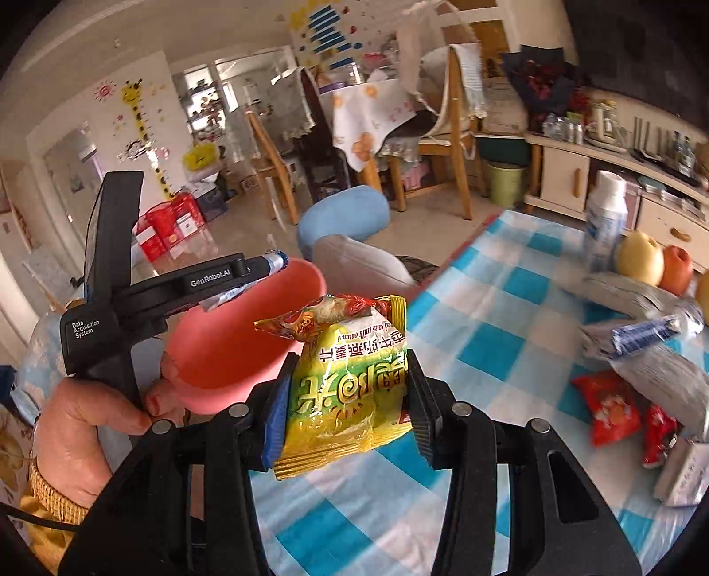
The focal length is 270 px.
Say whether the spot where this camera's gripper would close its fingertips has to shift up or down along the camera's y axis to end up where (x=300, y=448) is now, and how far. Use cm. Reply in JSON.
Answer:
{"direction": "down", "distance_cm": 2.2}

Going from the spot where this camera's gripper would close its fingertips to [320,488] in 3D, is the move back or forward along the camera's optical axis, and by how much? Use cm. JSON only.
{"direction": "forward", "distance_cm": 4.9}

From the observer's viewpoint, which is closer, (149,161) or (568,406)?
(568,406)

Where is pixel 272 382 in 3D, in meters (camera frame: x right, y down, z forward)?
(-0.029, 0.035, 0.094)

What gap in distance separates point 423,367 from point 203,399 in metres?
0.216

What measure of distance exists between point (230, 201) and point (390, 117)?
2565mm

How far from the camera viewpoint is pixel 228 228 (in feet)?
7.483

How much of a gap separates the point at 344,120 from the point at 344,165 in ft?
0.949

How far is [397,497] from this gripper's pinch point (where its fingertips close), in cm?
13.1

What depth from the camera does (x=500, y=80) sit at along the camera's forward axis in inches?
38.02

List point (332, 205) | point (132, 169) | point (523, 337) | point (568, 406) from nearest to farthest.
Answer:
point (568, 406), point (523, 337), point (332, 205), point (132, 169)

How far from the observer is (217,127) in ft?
9.575

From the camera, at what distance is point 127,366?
0.114 meters

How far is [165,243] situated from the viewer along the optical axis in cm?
234.8

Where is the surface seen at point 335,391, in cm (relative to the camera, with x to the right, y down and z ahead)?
(-0.6, 3.8, 9.5)

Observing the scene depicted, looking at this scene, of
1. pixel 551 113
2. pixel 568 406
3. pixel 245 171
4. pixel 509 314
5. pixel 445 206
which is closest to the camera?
pixel 568 406

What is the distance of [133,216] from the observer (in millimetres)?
125

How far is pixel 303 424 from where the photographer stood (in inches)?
3.51

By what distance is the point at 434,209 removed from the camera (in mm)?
1467

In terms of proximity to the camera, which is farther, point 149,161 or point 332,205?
point 149,161

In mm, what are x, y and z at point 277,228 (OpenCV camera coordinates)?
(-529, -439, 1889)

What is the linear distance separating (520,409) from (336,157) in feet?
4.590

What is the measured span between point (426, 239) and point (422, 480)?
1207 mm

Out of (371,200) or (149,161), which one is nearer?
(371,200)

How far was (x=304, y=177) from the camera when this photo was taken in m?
1.642

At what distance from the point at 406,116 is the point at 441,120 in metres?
0.178

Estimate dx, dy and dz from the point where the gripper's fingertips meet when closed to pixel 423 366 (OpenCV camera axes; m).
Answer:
(0.070, 0.038, 0.121)
